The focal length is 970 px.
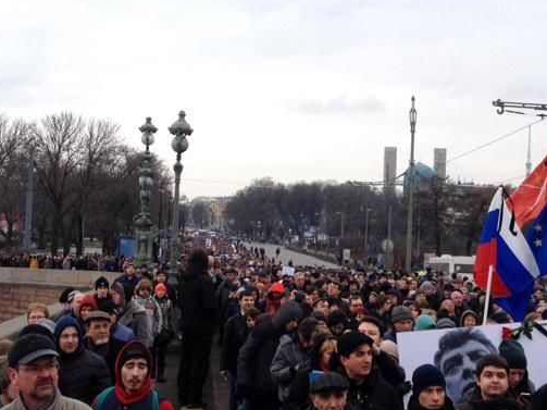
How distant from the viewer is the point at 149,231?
3284 centimetres

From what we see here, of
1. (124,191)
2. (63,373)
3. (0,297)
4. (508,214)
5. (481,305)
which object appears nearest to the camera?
(63,373)

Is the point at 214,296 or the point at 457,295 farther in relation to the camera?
the point at 457,295

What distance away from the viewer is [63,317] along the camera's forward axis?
731 centimetres

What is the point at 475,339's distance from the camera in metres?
7.82

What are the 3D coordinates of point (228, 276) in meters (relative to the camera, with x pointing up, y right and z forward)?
(-1.56, -0.97, 21.04)

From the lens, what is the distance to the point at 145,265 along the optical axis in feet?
96.6

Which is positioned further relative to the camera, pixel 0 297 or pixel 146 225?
pixel 0 297

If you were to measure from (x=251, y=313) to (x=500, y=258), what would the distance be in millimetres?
2879

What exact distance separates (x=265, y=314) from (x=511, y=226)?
3025mm

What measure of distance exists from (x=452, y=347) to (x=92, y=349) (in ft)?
9.63

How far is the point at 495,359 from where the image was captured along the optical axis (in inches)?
216

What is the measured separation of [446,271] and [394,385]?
53310 mm

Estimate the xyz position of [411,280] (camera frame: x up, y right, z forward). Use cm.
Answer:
(-178, 328, 2288)

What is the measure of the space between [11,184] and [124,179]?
9.29 meters

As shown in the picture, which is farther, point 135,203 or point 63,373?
point 135,203

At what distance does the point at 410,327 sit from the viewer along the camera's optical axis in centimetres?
1016

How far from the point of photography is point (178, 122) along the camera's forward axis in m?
23.4

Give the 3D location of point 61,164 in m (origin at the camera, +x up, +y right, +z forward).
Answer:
(3.00, -15.76, 72.12)

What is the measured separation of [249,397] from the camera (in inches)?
365

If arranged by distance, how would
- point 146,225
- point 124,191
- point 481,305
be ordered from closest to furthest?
point 481,305
point 146,225
point 124,191

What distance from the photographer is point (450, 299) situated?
13852mm

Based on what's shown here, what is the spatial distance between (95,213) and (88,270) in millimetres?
25013
